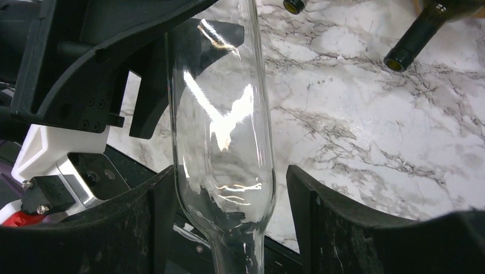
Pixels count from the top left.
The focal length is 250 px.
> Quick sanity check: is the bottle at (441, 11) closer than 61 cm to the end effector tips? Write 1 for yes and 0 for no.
1
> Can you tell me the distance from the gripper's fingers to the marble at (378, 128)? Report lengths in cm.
31.6
